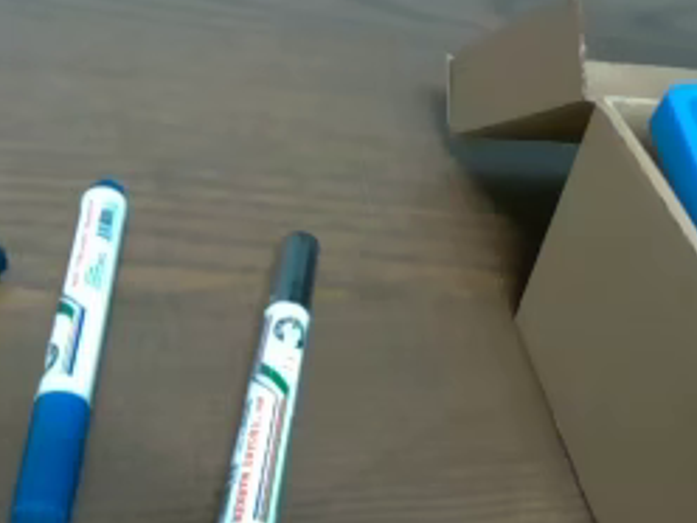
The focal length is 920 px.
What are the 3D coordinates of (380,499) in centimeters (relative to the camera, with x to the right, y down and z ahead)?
(1.0, 7.2, 27.7)

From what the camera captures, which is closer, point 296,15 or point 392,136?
point 392,136

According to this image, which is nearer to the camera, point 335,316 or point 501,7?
point 335,316

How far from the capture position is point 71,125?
39.1cm

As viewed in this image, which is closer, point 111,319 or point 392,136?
point 111,319

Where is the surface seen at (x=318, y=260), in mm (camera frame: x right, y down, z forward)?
(-10, 0, 352)

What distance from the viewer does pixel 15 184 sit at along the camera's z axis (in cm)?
35.6

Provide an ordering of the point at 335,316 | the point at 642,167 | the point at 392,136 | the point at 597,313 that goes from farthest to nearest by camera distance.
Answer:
1. the point at 392,136
2. the point at 335,316
3. the point at 597,313
4. the point at 642,167

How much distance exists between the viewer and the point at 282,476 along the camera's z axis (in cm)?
27.9

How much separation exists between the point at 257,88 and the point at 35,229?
0.442 feet

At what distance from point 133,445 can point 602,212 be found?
157 millimetres

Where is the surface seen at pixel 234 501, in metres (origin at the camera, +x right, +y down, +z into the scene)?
(-0.030, 0.065, 0.253)

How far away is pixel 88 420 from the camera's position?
0.899 ft

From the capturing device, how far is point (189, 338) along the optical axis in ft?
1.028

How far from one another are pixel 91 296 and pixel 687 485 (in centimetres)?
18.9

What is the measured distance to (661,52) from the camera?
54.2 cm

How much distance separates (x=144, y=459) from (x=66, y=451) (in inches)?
0.95

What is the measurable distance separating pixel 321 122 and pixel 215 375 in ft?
0.519

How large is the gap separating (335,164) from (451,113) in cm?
5.5

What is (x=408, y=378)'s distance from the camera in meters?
0.315

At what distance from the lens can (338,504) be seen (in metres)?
0.273

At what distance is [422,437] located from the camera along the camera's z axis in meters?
0.297

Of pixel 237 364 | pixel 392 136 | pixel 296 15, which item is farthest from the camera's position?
pixel 296 15
